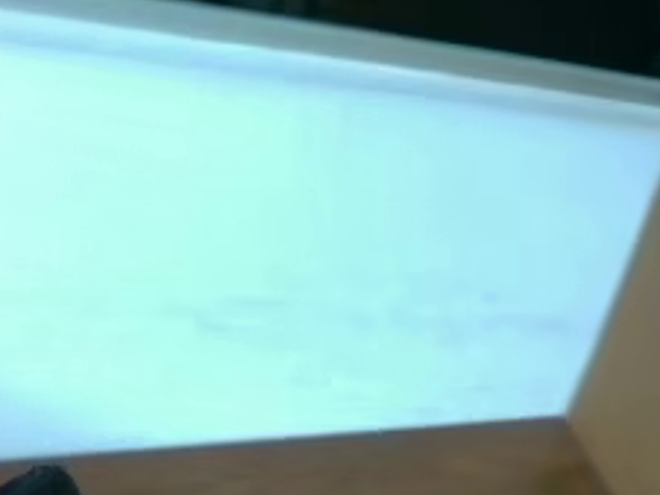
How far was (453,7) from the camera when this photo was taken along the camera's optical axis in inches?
43.41

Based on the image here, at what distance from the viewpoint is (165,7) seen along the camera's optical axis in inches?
27.60

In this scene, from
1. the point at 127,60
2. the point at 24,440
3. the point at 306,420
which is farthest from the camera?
the point at 306,420

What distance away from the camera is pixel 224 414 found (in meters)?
0.858

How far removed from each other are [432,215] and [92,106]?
28.0cm

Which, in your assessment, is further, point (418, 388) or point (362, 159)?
point (418, 388)

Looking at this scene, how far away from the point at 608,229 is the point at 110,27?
1.551 feet

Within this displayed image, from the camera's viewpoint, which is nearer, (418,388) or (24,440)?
(24,440)

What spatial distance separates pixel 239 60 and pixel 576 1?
56.6 cm

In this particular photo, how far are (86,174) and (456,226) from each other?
0.296 metres

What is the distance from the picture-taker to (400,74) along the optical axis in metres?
0.724

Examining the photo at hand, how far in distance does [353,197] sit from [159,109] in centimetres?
16.7

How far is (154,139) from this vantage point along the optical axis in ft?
2.293

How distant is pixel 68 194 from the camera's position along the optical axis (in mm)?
703

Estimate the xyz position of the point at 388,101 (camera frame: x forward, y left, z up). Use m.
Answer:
(0.733, -0.047, 0.112)

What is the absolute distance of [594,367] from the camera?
972 millimetres

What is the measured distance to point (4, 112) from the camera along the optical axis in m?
0.660

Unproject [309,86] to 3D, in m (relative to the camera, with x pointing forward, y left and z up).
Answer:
(0.708, 0.012, 0.117)

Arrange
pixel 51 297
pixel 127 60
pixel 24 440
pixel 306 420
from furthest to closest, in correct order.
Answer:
pixel 306 420, pixel 24 440, pixel 51 297, pixel 127 60

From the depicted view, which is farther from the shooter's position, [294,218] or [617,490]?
[617,490]

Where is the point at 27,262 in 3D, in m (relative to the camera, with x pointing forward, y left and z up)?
(0.723, 0.201, -0.009)

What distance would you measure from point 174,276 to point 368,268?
0.154 m

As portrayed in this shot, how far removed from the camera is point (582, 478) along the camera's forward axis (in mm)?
926
